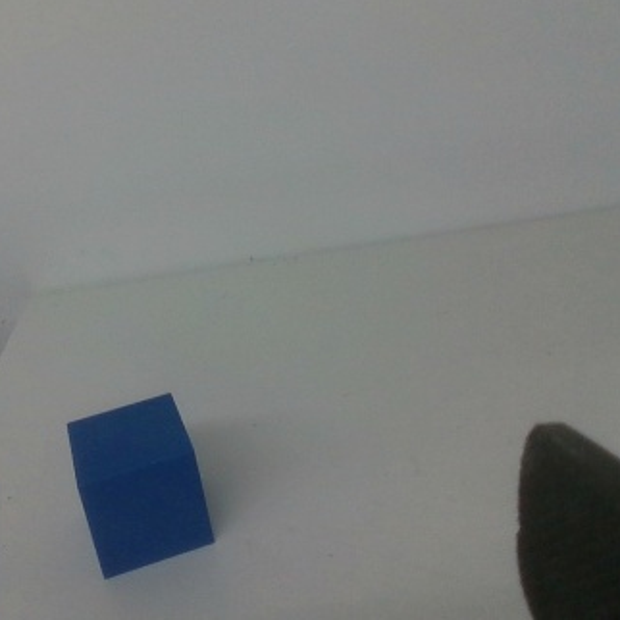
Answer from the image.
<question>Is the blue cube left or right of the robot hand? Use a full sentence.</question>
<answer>Horizontally, the blue cube is offset from the gripper to the left.</answer>
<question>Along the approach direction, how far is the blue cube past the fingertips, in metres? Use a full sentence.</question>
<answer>The remaining forward travel before the fingers are even with the blue cube is 0.213 m.</answer>
